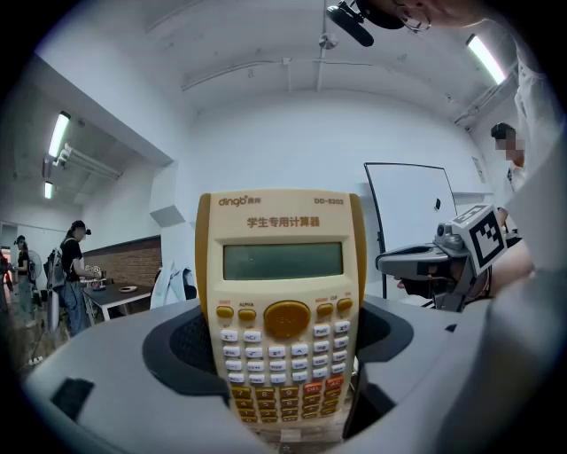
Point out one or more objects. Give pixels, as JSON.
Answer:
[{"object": "calculator", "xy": [281, 301]}]

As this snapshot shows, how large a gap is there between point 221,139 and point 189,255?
54.70 inches

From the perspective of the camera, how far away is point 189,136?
142.9 centimetres

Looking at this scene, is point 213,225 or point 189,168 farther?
point 189,168

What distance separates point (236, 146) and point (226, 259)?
1636 mm

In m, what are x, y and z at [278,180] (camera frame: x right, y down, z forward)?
(-0.046, -0.429, 1.212)

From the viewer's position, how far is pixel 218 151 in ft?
4.432

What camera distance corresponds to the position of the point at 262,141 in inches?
51.43

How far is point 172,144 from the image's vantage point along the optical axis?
3.693 ft

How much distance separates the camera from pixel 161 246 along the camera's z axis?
4.005ft

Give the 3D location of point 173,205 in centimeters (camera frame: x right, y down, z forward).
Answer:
(-108.1, -20.5, 108.5)

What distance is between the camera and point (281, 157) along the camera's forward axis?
1.249 m

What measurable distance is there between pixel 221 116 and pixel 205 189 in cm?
116.6

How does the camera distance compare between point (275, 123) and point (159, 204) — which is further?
point (275, 123)

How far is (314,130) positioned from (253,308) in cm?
166.6

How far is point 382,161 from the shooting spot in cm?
114.7

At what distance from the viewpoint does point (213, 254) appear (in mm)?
73

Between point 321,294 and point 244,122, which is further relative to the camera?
point 244,122
